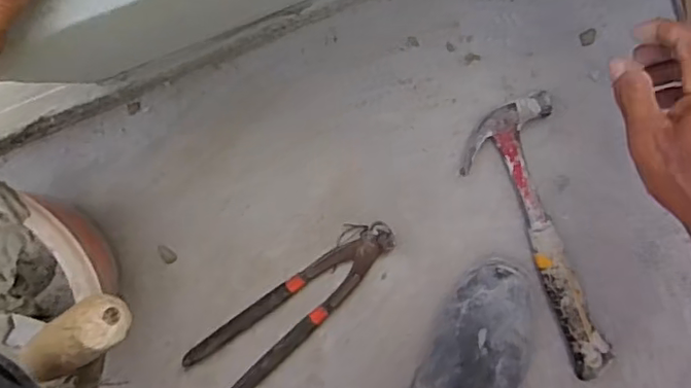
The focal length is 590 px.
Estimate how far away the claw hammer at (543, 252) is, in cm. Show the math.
Opposite edges: (517, 99), (584, 381)
True span across the line of sight ≈ 27.7 cm
Span in pixels = √((584 − 517)² + (381 − 99)²) = 290 px
Depth = focal length × true span / span in pixels = 590 × 27.7 / 290 = 56.4 cm
